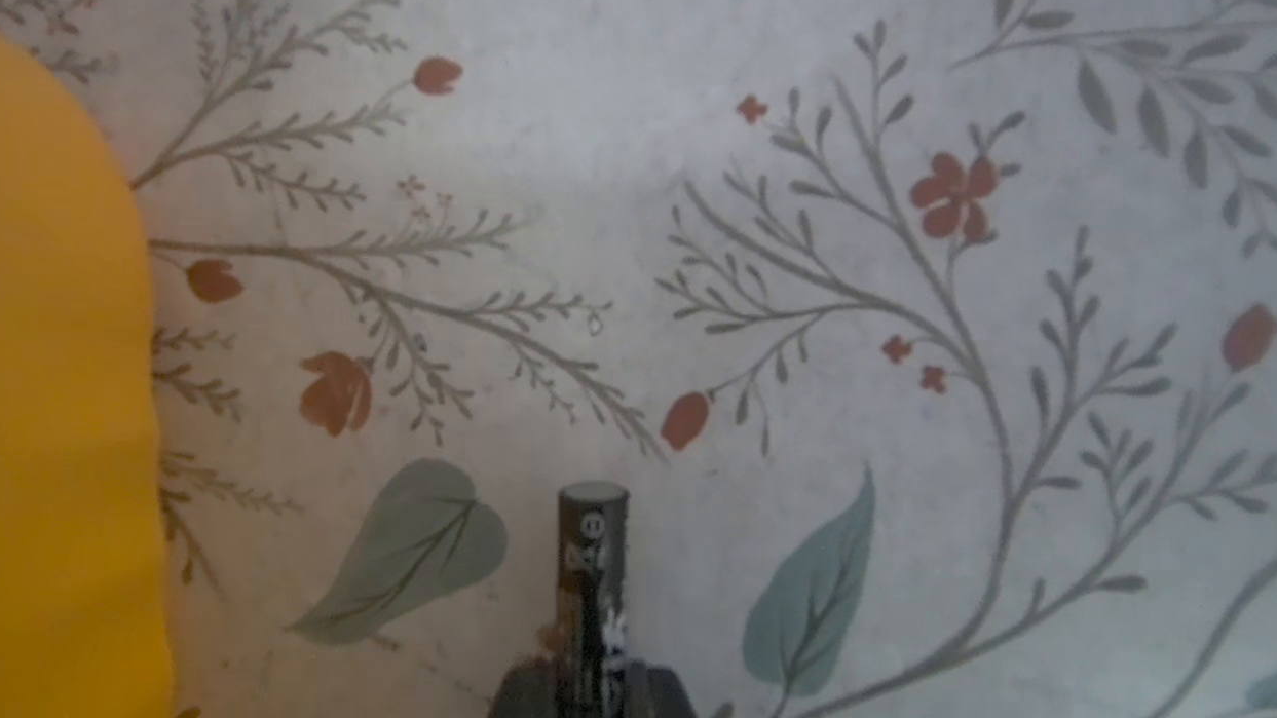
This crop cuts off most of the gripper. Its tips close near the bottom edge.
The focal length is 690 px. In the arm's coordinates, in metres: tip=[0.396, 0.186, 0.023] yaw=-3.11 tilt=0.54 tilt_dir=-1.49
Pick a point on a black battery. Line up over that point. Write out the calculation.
Black battery: at (594, 591)
Where the gripper would land: (592, 712)
Error right in the image ≈ 0.000 m
Error up in the image ≈ 0.017 m
Image right, in the arm's axes = (cos(yaw), sin(yaw)) = (cos(-3.11), sin(-3.11)) = (-1.000, -0.032)
Image up, in the arm's axes = (-sin(yaw), cos(yaw)) = (0.032, -1.000)
Move = error right · image right + error up · image up = 0.000 · (-1.000, -0.032) + 0.017 · (0.032, -1.000) = (0.001, -0.017) m
New position = tip + move = (0.396, 0.186) + (0.001, -0.017) = (0.397, 0.169) m
Length of the move = √(0.001² + (-0.017)²) = 0.017 m
Lined up before moving (within 0.02 m)? 0.017 < 0.02, so yes
